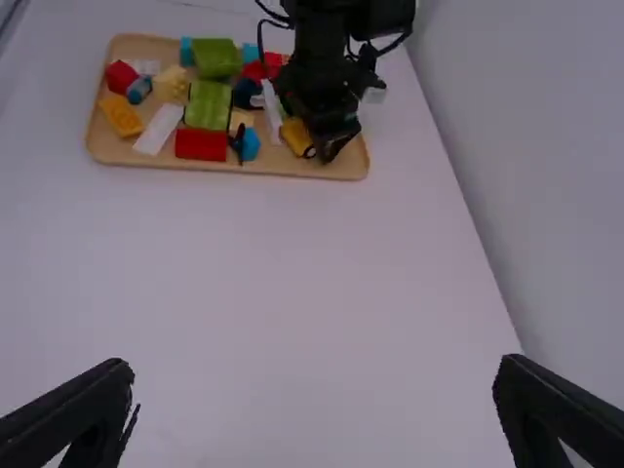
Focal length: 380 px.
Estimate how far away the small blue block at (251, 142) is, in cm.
49.5
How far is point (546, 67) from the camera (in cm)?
47.9
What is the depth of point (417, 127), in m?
0.655
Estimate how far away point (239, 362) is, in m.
0.382
